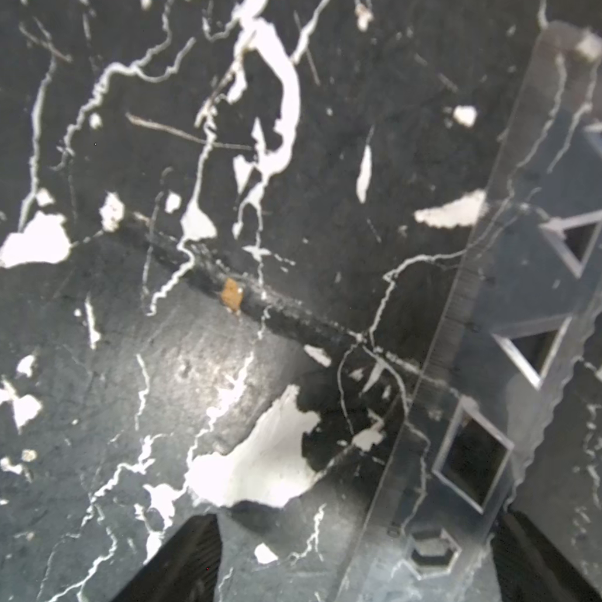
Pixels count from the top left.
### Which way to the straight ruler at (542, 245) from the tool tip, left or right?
right

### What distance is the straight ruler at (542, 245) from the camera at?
8.4cm

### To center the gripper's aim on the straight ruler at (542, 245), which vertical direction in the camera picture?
up

